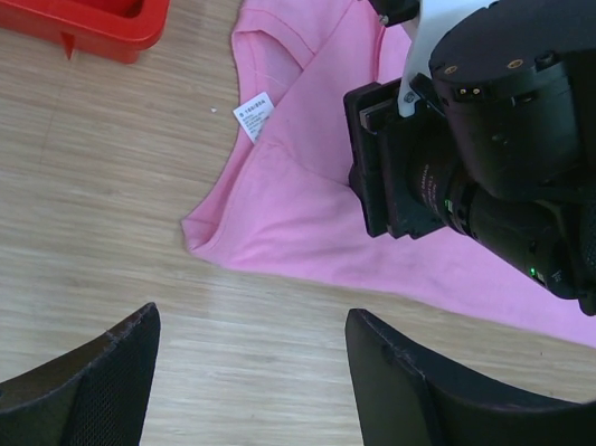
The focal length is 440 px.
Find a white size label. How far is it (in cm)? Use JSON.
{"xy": [253, 112], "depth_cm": 34.3}
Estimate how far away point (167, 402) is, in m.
0.332
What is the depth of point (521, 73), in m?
0.126
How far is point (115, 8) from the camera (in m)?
0.309
